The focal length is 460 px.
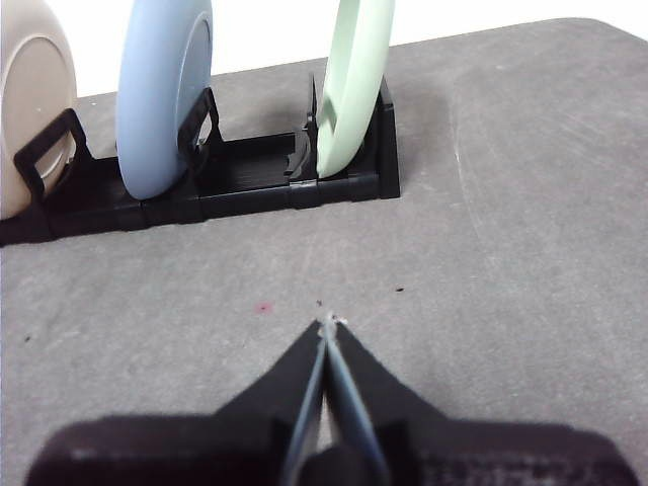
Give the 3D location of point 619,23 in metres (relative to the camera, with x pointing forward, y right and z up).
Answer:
(0.668, 0.420, 0.320)

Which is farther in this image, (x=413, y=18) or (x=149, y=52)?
(x=413, y=18)

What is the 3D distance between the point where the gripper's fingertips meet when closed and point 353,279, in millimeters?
174

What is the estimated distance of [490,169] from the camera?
0.386 metres

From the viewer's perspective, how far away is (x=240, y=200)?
38.3 centimetres

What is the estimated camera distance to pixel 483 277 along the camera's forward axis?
29.0cm

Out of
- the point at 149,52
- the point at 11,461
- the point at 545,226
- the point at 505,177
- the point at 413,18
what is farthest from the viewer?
the point at 413,18

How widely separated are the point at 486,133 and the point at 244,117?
28.5 centimetres

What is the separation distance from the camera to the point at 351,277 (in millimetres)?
309

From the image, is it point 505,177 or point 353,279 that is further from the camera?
point 505,177

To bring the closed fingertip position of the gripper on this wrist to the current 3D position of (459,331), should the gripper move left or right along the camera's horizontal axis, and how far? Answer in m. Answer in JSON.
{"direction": "right", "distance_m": 0.072}

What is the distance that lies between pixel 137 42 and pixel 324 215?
177 mm

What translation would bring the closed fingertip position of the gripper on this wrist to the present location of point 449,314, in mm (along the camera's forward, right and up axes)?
(138, 70, -17)

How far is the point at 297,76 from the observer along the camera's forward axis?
2.123 feet

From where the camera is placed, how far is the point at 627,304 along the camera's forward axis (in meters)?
0.258

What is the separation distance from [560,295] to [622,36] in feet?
1.636

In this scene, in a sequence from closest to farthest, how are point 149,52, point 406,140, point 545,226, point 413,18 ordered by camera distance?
point 149,52 < point 545,226 < point 406,140 < point 413,18

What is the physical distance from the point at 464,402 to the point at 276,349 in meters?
0.108

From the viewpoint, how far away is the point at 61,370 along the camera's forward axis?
0.918 feet

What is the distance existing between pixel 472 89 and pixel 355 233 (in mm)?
283

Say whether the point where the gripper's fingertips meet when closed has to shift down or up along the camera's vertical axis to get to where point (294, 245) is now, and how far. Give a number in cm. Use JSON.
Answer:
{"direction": "up", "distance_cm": 2.3}

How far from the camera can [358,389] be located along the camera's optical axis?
0.089 meters

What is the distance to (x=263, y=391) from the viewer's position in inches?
3.44

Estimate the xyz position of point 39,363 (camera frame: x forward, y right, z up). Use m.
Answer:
(0.286, -0.182, -0.076)

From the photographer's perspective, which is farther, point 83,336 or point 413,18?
point 413,18

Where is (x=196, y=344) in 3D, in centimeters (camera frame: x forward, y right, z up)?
(28.1, -8.3, -6.3)

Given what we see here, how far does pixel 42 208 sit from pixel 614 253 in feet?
1.424
